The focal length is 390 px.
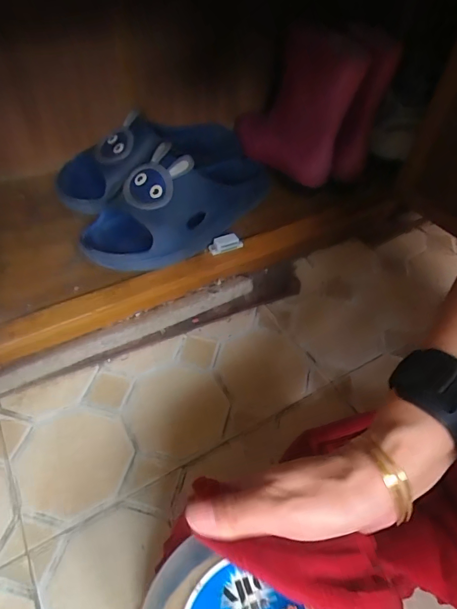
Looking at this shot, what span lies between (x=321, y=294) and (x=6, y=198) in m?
0.418

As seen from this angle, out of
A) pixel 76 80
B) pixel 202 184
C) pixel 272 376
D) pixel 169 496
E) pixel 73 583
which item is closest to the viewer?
pixel 73 583

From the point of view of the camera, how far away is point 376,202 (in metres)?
0.545

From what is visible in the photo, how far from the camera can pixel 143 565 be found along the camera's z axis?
28.8 centimetres

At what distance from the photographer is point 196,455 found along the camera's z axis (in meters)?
0.346

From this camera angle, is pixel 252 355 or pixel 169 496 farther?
pixel 252 355

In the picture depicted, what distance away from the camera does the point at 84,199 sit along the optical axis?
0.491 m

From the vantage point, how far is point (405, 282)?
1.684 feet

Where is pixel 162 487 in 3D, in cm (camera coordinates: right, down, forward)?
(-5.6, 15.3, 32.6)

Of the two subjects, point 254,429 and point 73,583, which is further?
point 254,429

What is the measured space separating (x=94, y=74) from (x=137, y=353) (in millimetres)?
406

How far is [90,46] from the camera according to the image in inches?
18.20

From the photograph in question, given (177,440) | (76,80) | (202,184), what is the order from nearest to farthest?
(177,440) → (202,184) → (76,80)

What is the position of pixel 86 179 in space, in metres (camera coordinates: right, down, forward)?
(-0.182, -0.160, 0.497)

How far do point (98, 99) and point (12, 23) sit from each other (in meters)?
0.213

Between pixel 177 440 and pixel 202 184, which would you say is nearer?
pixel 177 440

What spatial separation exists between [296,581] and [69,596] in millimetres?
187

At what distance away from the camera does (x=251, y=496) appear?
20.3cm

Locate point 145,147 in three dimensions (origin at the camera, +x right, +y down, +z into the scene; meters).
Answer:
(-0.105, -0.199, 0.493)

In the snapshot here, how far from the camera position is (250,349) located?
432mm

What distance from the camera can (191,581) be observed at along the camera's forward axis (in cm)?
19.0

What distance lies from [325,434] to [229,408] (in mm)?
97

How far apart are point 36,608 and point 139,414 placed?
154mm
